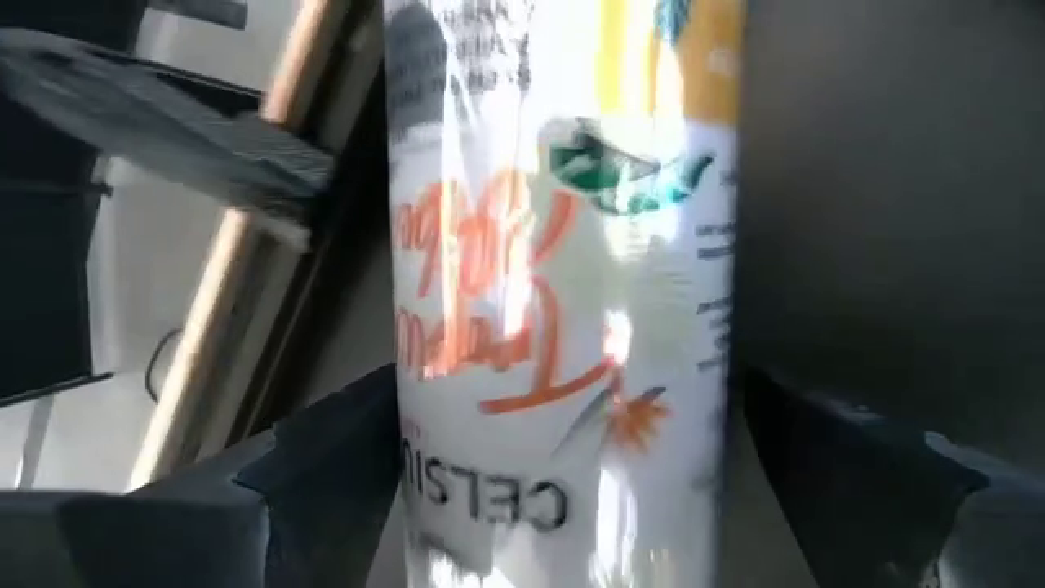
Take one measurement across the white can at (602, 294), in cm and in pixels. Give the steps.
Actual size ~ 5.0 cm
Opposite edges: (394, 294), (730, 294)
Size in pixels = 730 - 394 = 336 px
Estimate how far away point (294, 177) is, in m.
0.112
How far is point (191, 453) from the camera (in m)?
0.156
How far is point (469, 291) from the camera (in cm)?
7.0
